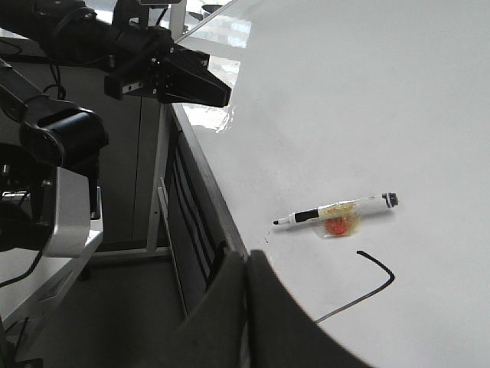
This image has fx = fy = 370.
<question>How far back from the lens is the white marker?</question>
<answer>15.6 inches.</answer>
